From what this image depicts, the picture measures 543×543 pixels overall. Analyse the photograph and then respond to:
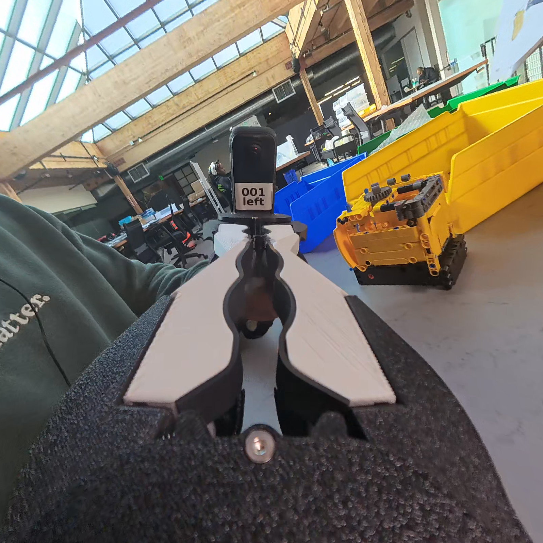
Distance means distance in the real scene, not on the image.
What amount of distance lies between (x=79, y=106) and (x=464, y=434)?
594.2 cm

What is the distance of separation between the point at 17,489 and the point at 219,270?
197mm

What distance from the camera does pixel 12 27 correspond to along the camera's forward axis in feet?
12.674

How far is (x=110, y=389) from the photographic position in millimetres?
64

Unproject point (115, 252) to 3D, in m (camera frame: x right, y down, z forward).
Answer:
(-0.244, -0.030, 0.419)

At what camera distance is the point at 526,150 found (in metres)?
0.335

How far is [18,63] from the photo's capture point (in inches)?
165.06

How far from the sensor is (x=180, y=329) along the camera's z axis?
81mm

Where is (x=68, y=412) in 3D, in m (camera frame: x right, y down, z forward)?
(-0.045, 0.031, 0.060)

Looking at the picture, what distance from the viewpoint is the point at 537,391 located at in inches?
6.60

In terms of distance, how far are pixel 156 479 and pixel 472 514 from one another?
54 mm

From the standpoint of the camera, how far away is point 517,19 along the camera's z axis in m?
0.250

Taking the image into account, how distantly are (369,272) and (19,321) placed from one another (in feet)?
1.143

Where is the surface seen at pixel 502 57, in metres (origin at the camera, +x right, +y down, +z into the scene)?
(0.217, -0.202, 0.263)

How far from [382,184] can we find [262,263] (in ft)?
1.434

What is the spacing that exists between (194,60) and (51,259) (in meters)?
5.204

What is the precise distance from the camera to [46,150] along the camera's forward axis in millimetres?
4458

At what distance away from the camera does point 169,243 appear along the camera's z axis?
4.316m
